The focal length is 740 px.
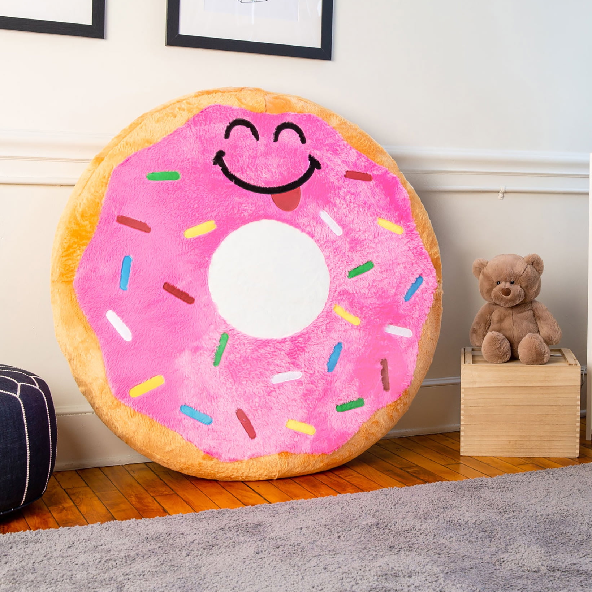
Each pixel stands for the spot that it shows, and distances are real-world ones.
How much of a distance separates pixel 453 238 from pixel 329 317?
64cm

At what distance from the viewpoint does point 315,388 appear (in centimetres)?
184

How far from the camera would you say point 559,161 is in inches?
95.6

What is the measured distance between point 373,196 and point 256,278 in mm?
385

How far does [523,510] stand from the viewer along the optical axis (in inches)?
62.6

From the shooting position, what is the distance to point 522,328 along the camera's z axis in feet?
6.93

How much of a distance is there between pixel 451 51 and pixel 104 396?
1469 mm

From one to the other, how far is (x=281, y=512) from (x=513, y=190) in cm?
134

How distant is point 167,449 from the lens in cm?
173

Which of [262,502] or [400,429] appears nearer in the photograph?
[262,502]

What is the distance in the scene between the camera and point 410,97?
222 centimetres

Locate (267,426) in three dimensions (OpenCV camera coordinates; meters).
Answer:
(-0.07, 0.31, 1.79)

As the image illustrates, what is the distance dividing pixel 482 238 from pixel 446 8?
2.37ft

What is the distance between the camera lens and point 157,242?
68.5 inches

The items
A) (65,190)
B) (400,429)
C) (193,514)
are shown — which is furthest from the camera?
(400,429)

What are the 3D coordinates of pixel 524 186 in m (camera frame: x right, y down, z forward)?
(0.74, -0.35, 2.39)

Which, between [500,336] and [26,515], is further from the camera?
[500,336]

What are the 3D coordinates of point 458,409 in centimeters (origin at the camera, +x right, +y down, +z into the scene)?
(52, 36, 238)

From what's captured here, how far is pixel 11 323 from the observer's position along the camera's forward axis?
6.03ft

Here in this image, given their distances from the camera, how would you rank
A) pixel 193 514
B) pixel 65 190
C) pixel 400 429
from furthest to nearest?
pixel 400 429 > pixel 65 190 > pixel 193 514

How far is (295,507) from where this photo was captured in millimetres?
1608

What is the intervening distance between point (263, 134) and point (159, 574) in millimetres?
1051

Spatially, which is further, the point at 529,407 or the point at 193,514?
the point at 529,407
